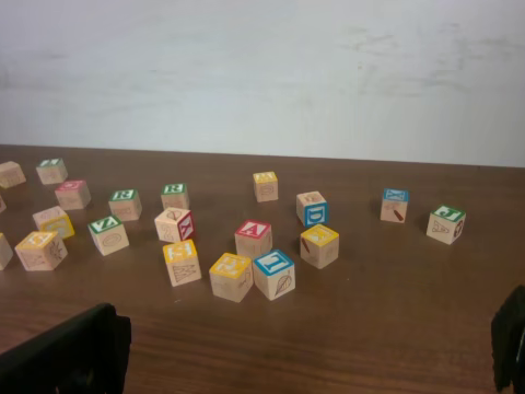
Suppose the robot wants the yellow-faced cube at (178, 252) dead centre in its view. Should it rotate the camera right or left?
left
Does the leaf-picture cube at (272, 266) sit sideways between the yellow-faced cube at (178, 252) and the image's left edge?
no
